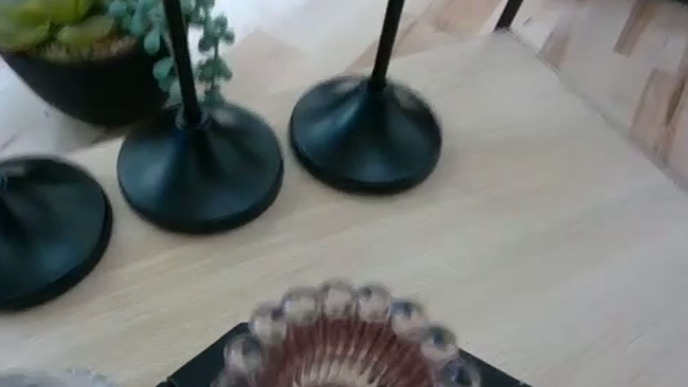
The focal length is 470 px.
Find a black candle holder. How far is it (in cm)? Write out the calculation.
Position in the image: (363, 125)
Endpoints: (290, 125), (410, 91)
Size in the image = √((410 − 290)² + (125 − 91)²) = 125 px
Actual size ≈ 5.5 cm
Depth = focal length × actual size / size in the image = 470 × 5.5 / 125 = 20.7 cm
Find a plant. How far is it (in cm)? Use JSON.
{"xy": [56, 28], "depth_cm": 21.3}
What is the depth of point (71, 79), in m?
0.227
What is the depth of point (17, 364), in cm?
15.7
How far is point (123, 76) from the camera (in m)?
0.229
